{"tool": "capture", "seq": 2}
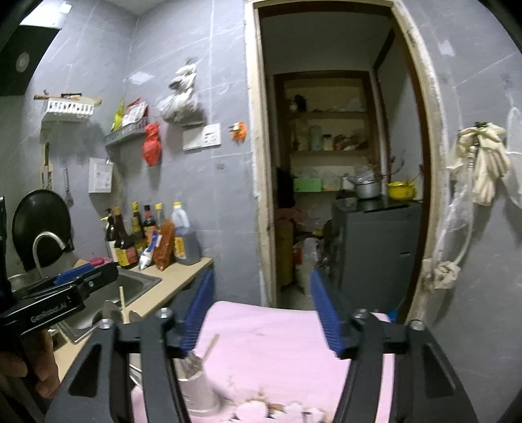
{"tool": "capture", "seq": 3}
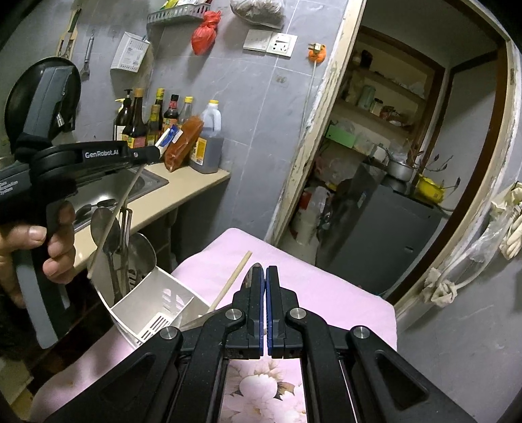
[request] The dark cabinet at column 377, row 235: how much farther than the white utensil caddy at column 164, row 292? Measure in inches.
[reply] 31.4 inches farther.
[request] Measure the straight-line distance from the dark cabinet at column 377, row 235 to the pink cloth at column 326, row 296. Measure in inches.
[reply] Straight line: 31.7 inches.
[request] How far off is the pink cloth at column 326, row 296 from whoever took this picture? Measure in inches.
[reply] The pink cloth at column 326, row 296 sits about 15.4 inches away.
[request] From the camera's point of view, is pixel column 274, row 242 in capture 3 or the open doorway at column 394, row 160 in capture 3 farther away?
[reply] The farther one is the open doorway at column 394, row 160 in capture 3.
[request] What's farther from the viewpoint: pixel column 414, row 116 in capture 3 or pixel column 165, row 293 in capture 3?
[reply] Pixel column 414, row 116 in capture 3 lies farther out.
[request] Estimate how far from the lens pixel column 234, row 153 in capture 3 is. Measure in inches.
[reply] That's 29.1 inches.
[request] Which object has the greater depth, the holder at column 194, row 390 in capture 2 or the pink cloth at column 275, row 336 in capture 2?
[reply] The pink cloth is further.
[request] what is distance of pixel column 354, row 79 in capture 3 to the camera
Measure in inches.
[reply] Maybe 56.7 inches.
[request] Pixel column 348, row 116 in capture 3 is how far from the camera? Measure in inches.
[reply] Approximately 64.9 inches.
